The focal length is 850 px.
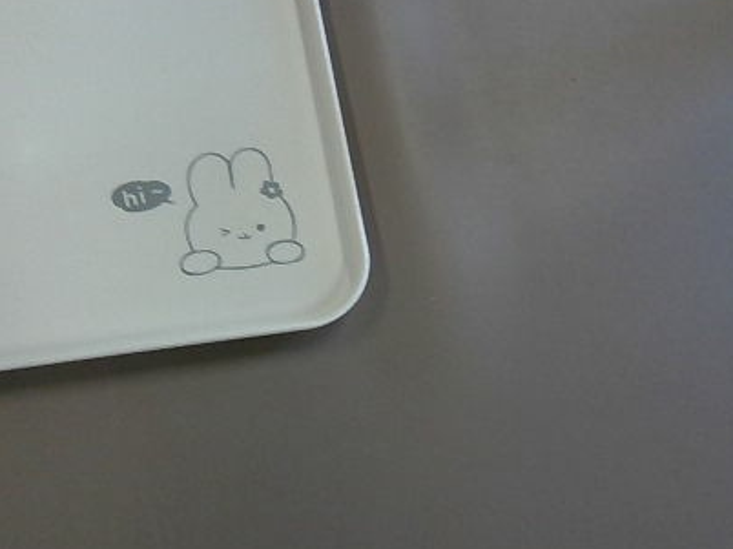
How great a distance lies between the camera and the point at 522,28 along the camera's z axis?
47.4 cm

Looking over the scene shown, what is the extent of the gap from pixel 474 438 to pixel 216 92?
0.22 m

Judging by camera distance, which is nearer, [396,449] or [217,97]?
[396,449]

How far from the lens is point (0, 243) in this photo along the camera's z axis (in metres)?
0.39

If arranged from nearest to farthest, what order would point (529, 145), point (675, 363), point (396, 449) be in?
point (396, 449)
point (675, 363)
point (529, 145)

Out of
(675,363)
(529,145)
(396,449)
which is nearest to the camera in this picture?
(396,449)

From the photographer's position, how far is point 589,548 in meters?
0.39

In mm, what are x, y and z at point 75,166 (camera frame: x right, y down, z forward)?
(-143, -53, 411)

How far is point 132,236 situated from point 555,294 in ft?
0.69

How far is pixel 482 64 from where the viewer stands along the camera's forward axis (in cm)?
46.2

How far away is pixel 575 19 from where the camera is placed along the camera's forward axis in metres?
0.48

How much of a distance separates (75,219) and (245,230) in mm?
81

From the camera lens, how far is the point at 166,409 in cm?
38.3

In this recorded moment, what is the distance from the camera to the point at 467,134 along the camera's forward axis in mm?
448

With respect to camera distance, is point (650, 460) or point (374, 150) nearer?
point (650, 460)

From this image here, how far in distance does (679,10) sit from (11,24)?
0.37 metres

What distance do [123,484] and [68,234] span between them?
120 mm

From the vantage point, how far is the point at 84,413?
37.8cm

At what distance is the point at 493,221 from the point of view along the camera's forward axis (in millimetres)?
435

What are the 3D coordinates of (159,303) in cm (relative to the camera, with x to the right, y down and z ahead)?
(-9.7, 1.4, 39.6)

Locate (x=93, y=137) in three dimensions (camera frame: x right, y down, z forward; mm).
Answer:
(-136, -68, 417)

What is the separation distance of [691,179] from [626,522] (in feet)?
0.60

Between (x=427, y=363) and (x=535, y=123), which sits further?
(x=535, y=123)
